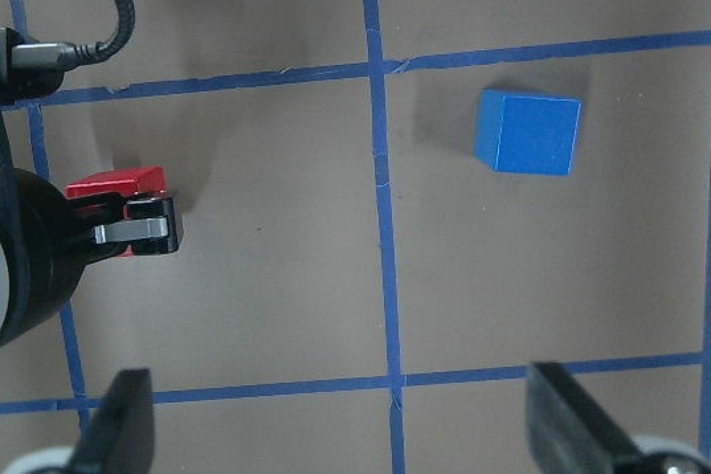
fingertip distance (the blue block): 27 cm.
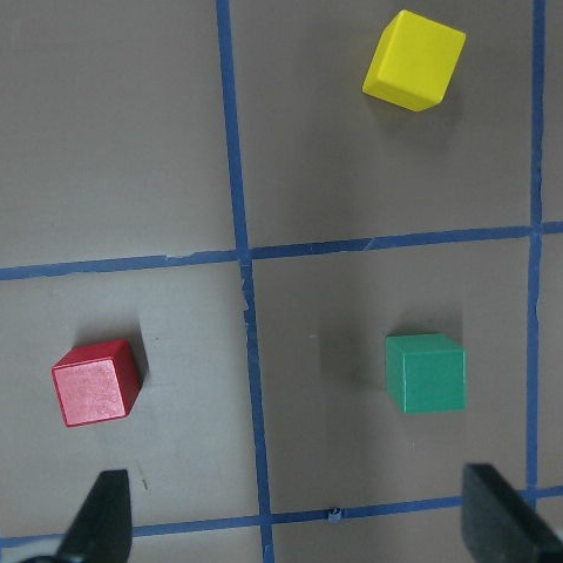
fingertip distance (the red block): 27 cm.
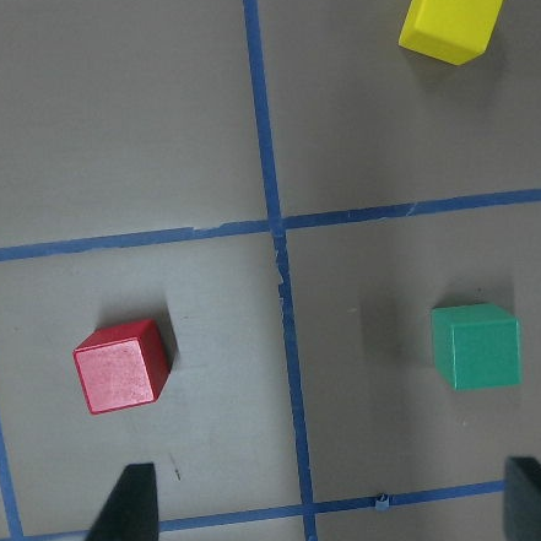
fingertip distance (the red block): 26 cm.
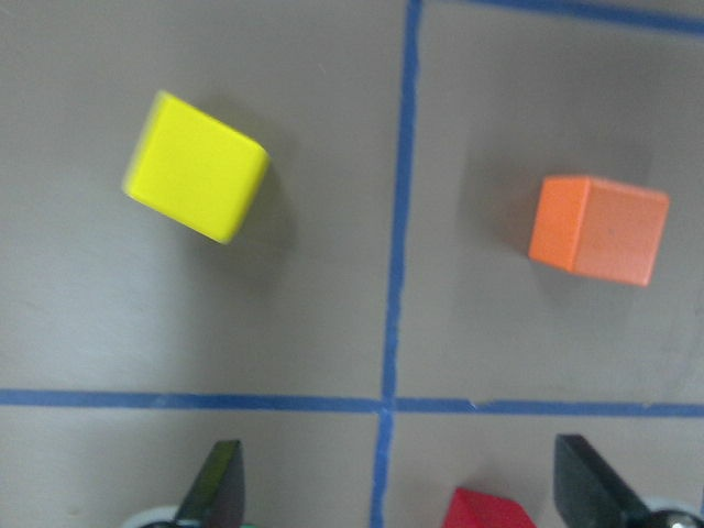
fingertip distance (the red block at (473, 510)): 19 cm.
